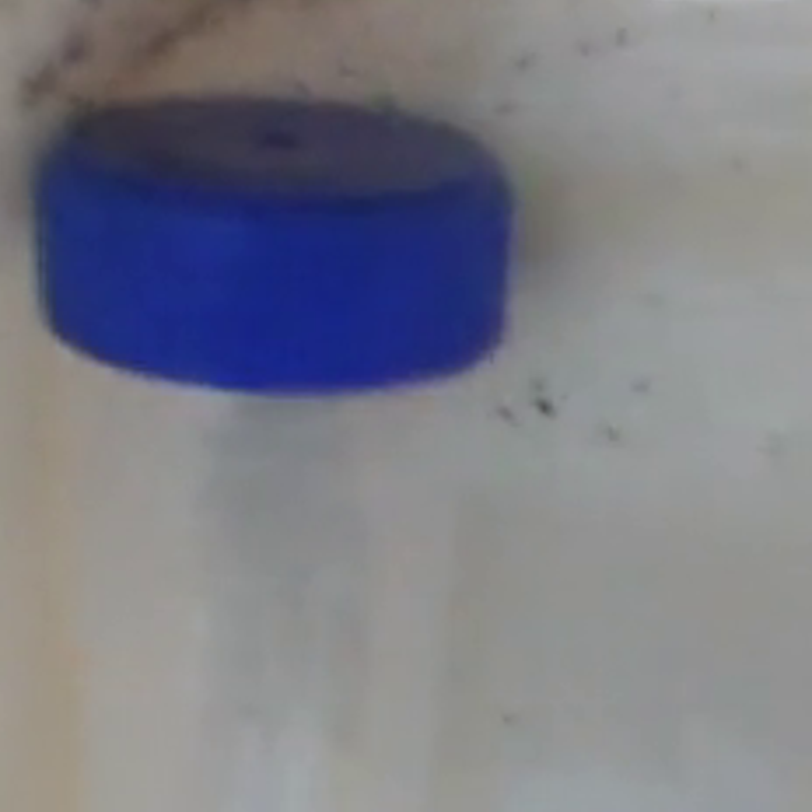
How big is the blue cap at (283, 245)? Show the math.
Actual size ~ 3.2 cm
Edges: (36, 230), (508, 260)
Size in pixels = sqrt((508 - 36)**2 + (260 - 230)**2) = 473 px
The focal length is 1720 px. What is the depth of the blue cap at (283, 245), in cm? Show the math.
Depth = focal length * actual size / size in pixels = 1720 * 3.2 / 473 = 11.6 cm
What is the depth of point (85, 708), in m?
0.152
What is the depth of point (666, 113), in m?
0.129
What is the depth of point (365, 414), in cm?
14.2
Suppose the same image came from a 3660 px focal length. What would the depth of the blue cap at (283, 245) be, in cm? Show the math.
Depth = focal length * actual size / size in pixels = 3660 * 3.2 / 473 = 24.8 cm
